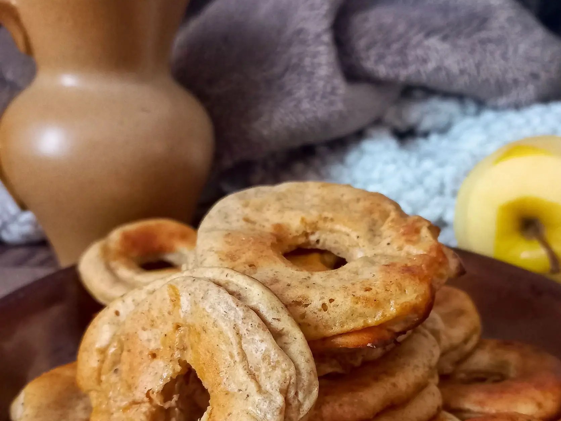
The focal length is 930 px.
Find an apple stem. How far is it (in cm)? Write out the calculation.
Position in the image: (541, 238)
Opposite edges: (526, 218), (559, 272)
Size in pixels = sqrt((559 - 526)**2 + (272 - 218)**2) = 63 px
Real size ~ 2.7 cm
Distance = focal length * real size / size in pixels = 930 * 2.7 / 63 = 39.9 cm
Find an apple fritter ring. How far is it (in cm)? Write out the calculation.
Position in the image: (344, 233)
Opposite edges: (205, 217), (433, 291)
Size in pixels = sqrt((433 - 205)**2 + (291 - 217)**2) = 240 px
Real size ~ 7.2 cm
Distance = focal length * real size / size in pixels = 930 * 7.2 / 240 = 27.9 cm
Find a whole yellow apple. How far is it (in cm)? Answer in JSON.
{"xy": [543, 207], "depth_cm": 38.3}
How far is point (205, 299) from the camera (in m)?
0.25
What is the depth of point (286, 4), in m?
0.44
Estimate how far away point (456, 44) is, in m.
0.44
